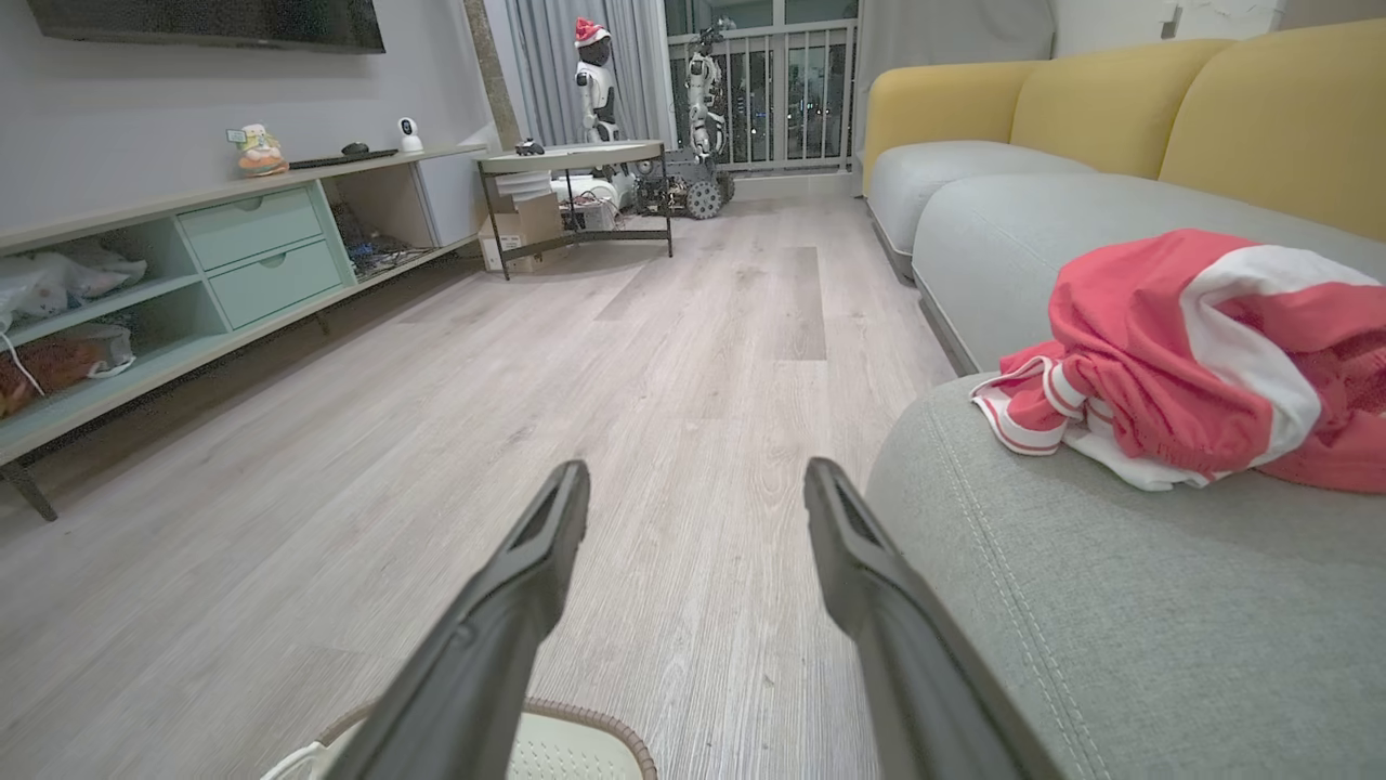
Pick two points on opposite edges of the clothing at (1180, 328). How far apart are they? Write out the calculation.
True span ≈ 14.6 cm
Opposite edges: (1178, 483), (1182, 231)
Span in the image = √((1182 - 1178)² + (483 - 231)²) = 252 px
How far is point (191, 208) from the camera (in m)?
1.252
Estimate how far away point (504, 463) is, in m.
1.088
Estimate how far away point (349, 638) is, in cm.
73.7
